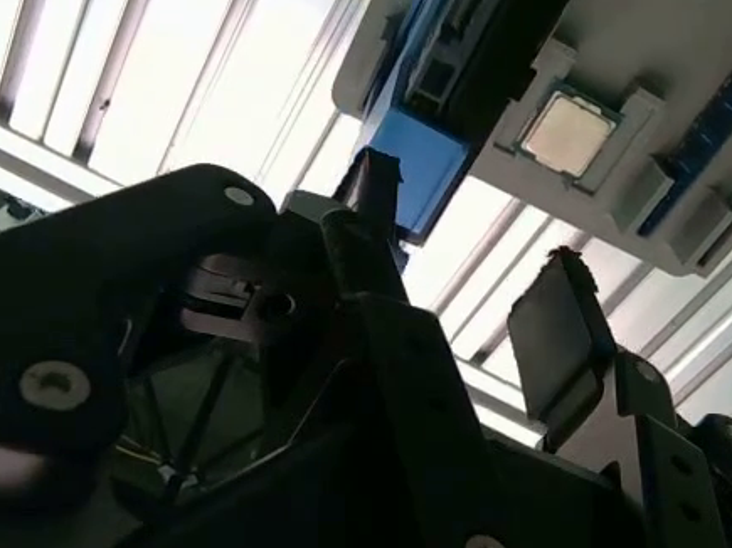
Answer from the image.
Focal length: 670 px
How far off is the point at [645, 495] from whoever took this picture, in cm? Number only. 8.2
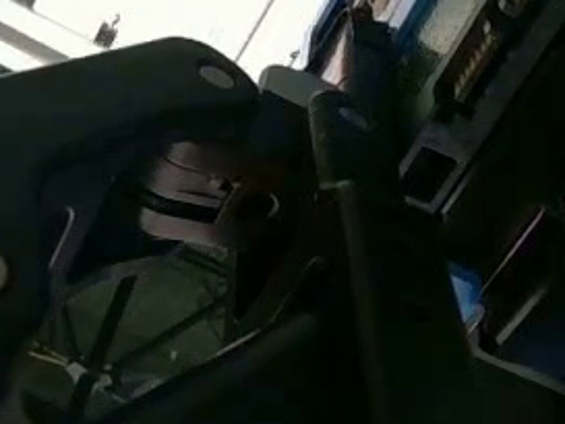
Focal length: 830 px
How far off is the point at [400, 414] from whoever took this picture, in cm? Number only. 7.1
